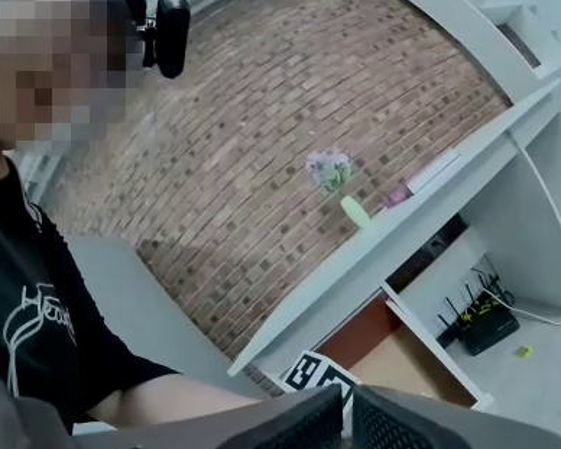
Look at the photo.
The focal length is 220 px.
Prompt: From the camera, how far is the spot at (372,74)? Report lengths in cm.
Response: 104 cm.

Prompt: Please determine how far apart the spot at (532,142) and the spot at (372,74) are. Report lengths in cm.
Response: 91 cm.

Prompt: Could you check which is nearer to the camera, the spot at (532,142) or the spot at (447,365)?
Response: The spot at (447,365).

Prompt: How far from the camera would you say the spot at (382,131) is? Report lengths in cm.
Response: 99 cm.

